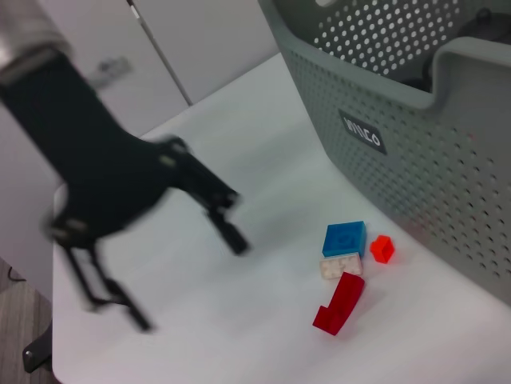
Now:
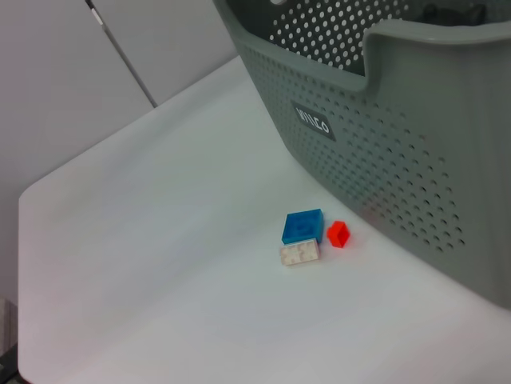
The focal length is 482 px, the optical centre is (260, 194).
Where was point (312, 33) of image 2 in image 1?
[358, 36]
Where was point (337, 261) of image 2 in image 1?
[380, 277]
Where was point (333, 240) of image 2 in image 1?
[377, 255]
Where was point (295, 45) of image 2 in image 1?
[339, 48]
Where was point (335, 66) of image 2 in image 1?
[380, 70]
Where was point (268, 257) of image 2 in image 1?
[307, 268]
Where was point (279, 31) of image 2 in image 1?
[324, 34]
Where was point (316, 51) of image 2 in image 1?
[361, 55]
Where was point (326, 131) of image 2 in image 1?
[377, 144]
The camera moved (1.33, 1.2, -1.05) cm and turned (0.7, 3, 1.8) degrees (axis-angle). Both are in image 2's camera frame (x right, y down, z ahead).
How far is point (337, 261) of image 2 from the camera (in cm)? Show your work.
Same point in image 1: (380, 277)
Lens distortion: small
Corrected for the turn = (380, 277) rotated by (-0.7, -3, -1.8) degrees = (356, 279)
Shift in x = 356 − 337 = 19 px
Pixels from centre = 356 − 260 = 96 px
Depth = (focal length × move right − pixels from centre × move ahead) / shift = (482 × 1.33 − 96 × (-1.05)) / 19 = (641.06 − (-100.8)) / 19 = 741.86 / 19 = 39.0 cm
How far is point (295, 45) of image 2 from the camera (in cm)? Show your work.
Same point in image 1: (339, 48)
Lens distortion: small
Corrected for the turn = (339, 48) rotated by (-0.7, -3, -1.8) degrees = (309, 53)
Shift in x = 309 − 295 = 14 px
Pixels from centre = 309 − 260 = 49 px
Depth = (focal length × move right − pixels from centre × move ahead) / shift = (482 × 1.33 − 49 × (-1.05)) / 14 = (641.06 − (-51.45)) / 14 = 692.51 / 14 = 49.5 cm
